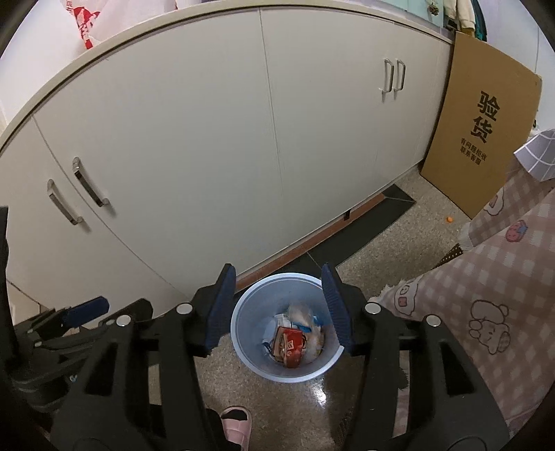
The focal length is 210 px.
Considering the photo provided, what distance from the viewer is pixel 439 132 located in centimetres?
77.3

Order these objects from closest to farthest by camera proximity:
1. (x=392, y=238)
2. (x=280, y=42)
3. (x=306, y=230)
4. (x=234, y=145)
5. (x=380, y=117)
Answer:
1. (x=280, y=42)
2. (x=234, y=145)
3. (x=380, y=117)
4. (x=306, y=230)
5. (x=392, y=238)

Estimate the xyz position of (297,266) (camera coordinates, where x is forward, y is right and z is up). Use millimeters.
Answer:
(768, 69, -192)

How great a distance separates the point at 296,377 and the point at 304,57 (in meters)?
0.602

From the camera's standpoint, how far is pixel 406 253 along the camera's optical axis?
0.739m

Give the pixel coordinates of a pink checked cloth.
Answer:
(493, 284)

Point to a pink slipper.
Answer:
[238, 425]

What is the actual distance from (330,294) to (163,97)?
318mm

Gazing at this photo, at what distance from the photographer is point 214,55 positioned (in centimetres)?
24.0

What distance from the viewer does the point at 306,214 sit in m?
0.658

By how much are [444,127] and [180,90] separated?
1.076 metres

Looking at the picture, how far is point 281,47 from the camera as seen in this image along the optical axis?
0.279m

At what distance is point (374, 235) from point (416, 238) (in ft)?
0.661

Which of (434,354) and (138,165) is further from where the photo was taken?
(138,165)

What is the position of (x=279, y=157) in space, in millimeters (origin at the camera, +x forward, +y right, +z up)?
(448, 2, 120)

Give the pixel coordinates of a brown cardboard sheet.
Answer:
(486, 125)

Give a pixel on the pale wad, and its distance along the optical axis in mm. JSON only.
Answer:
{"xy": [305, 317], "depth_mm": 602}

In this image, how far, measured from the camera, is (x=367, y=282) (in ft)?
2.266

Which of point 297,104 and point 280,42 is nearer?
point 280,42

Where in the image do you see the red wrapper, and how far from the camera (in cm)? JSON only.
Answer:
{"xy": [291, 343], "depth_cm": 52.2}

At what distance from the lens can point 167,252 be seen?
444mm

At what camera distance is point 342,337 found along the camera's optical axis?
0.074 metres
